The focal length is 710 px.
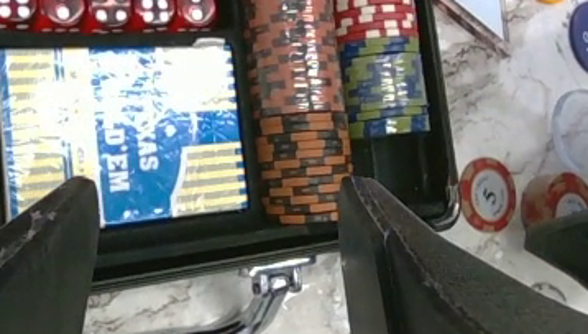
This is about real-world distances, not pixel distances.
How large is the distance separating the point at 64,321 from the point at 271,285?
0.166 metres

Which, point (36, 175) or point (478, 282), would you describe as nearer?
point (478, 282)

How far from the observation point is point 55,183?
9.55 inches

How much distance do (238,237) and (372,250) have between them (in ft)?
0.500

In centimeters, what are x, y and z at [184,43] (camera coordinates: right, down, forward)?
(-4.3, -4.9, 27.5)

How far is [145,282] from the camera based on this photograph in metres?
0.250

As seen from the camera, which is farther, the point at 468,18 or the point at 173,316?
the point at 468,18

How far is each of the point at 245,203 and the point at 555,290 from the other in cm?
21.4

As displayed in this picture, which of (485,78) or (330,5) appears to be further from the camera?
(485,78)

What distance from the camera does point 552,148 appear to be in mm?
419

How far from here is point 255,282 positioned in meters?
0.279

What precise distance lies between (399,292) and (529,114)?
0.338 metres

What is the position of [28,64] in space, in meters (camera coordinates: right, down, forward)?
(-0.092, -0.035, 0.240)

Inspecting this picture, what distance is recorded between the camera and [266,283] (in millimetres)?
280

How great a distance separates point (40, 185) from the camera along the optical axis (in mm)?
240

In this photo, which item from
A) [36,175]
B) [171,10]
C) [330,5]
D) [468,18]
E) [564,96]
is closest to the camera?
[36,175]

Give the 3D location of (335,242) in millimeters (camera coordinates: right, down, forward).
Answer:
(16, 29, 285)

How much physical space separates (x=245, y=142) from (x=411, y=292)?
196mm

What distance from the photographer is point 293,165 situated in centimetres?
27.7

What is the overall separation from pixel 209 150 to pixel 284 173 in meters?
0.031

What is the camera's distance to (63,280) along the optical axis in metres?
0.119

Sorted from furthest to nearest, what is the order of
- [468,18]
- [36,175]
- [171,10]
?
[468,18] > [171,10] > [36,175]

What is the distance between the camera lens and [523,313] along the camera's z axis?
0.266ft
